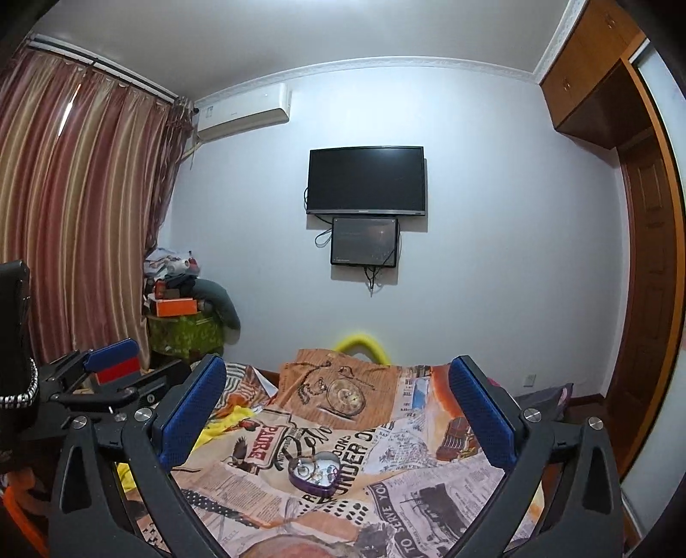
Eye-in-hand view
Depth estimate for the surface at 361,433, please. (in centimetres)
55.0 cm.
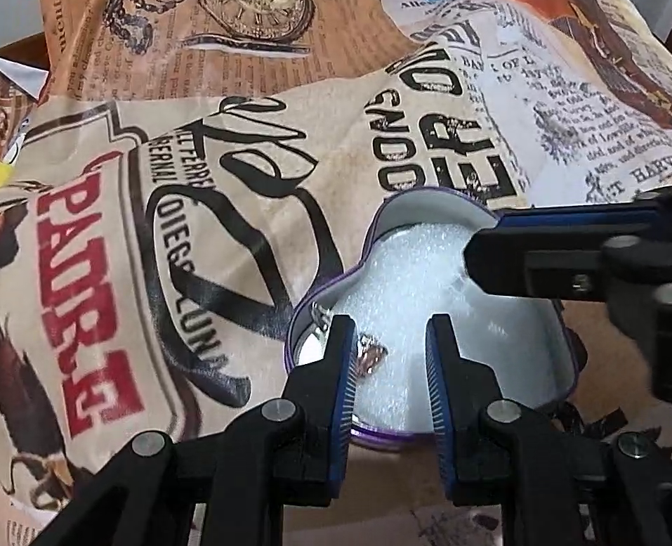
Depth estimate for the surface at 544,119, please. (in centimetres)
23.4 cm.
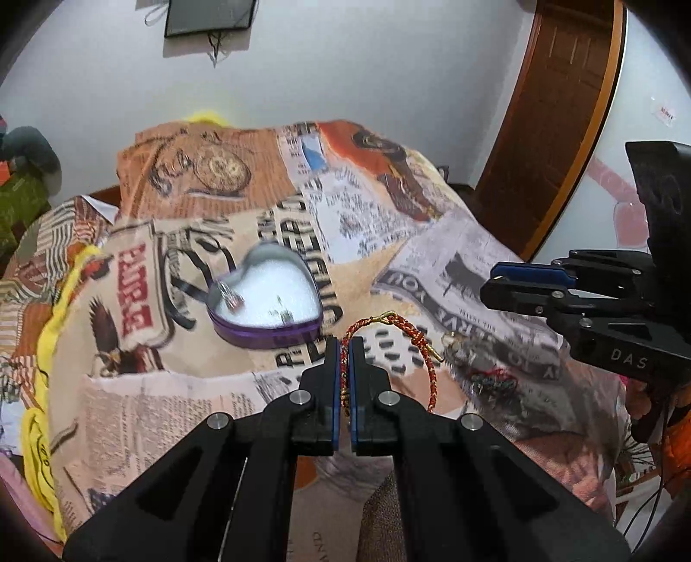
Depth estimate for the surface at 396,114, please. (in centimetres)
139.2 cm.
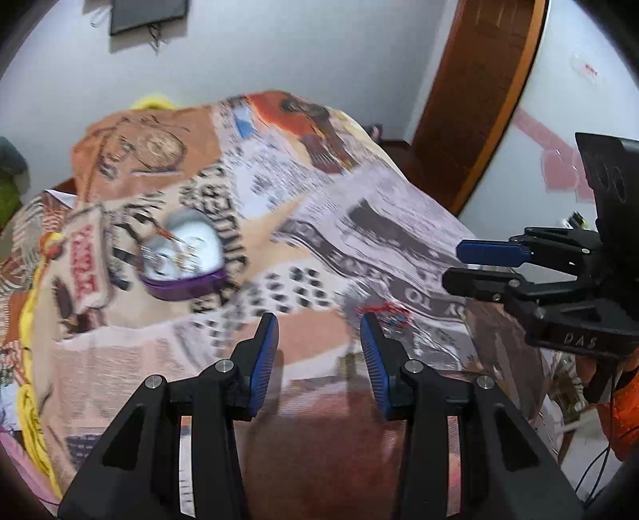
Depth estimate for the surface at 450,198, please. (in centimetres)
169.8 cm.
